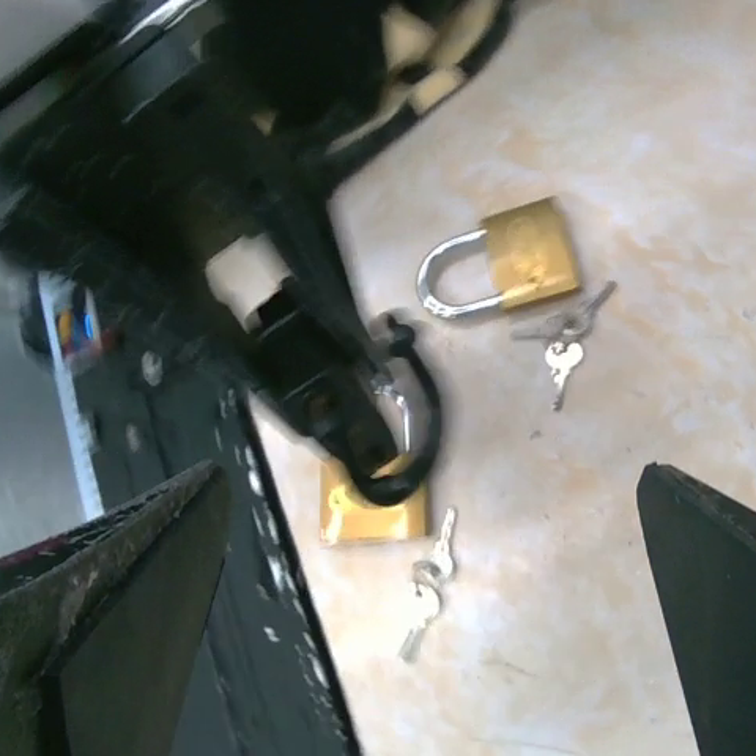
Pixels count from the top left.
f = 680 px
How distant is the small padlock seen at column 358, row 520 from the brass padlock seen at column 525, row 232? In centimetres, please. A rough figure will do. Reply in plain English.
Measured in 3D, the distance from the brass padlock seen at column 525, row 232 to the small padlock seen at column 358, row 520 is 21 centimetres.
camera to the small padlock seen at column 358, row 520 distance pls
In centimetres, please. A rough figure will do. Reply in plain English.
From the lens, the small padlock seen at column 358, row 520 is about 41 centimetres away.
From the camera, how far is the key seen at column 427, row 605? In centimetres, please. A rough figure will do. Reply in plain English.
The camera is separated from the key seen at column 427, row 605 by 39 centimetres.
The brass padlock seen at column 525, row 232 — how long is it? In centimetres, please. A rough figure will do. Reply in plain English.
Tip to tip, the brass padlock seen at column 525, row 232 measures about 10 centimetres.
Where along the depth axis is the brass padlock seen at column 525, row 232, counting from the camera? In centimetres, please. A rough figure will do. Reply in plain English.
The range from the camera to the brass padlock seen at column 525, row 232 is 43 centimetres.
